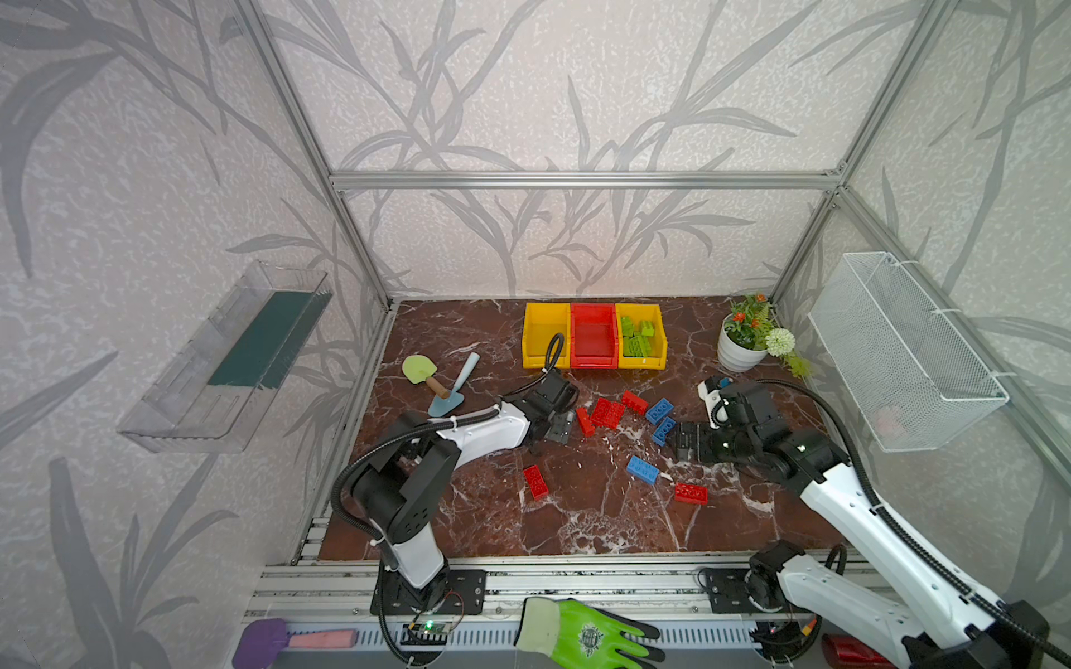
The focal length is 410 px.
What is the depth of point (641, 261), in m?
1.18
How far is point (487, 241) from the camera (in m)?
1.12
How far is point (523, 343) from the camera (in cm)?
103.4
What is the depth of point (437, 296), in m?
1.26
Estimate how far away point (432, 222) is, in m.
1.07
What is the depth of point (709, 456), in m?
0.68
